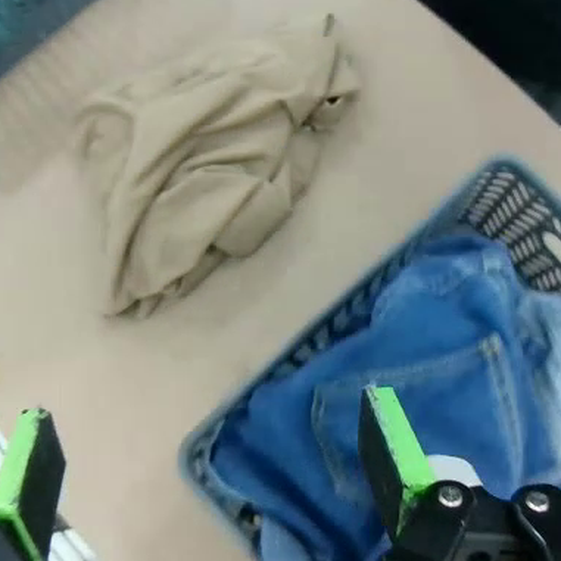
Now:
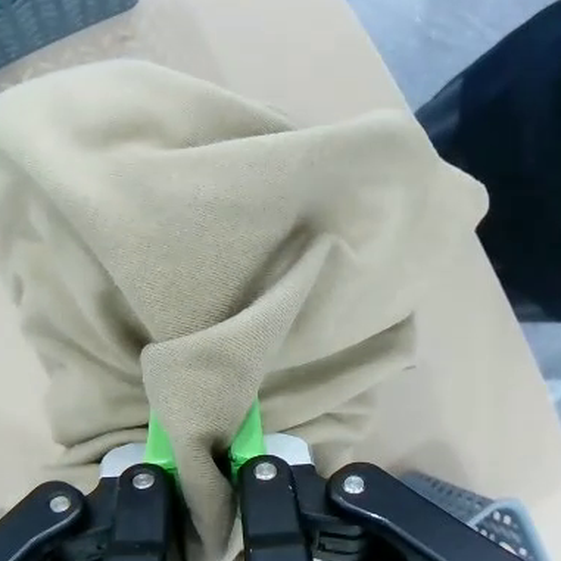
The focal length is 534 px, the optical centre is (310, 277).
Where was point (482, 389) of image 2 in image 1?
[498, 141]
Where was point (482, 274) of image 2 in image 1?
[464, 53]
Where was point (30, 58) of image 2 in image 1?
[80, 17]
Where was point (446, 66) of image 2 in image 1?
out of view
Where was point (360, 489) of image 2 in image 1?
on the gripper
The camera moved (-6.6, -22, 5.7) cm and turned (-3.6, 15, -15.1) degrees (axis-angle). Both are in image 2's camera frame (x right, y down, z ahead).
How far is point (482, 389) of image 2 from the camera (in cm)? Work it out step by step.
Same point in image 1: (498, 141)
Lens distortion: too large to triangulate
Estimated depth ≈ 43.6 cm
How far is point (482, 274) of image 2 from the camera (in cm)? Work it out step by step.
Same point in image 1: (464, 53)
Lens distortion: too large to triangulate
Estimated depth ≈ 44.3 cm
